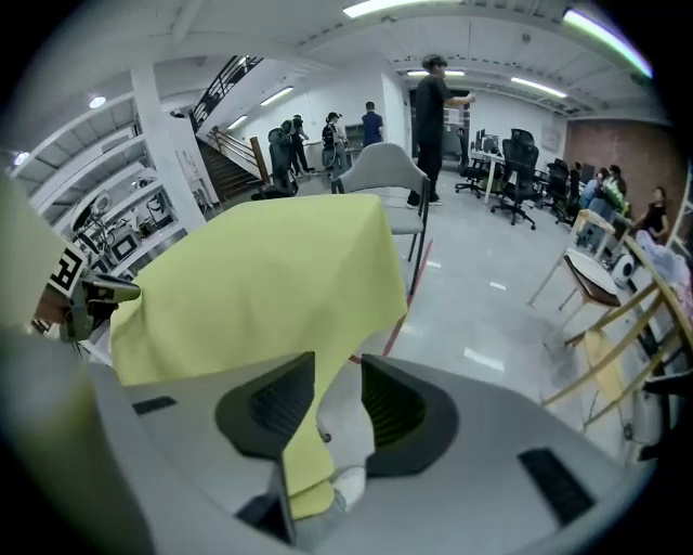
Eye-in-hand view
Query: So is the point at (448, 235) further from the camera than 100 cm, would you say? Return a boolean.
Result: true
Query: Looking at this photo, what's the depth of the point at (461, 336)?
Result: around 71.8 cm
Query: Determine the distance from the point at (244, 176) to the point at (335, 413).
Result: around 513.2 cm
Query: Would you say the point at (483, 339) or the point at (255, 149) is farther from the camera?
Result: the point at (255, 149)
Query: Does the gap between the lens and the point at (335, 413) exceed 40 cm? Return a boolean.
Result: true
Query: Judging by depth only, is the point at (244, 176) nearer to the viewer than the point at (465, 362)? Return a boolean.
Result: false
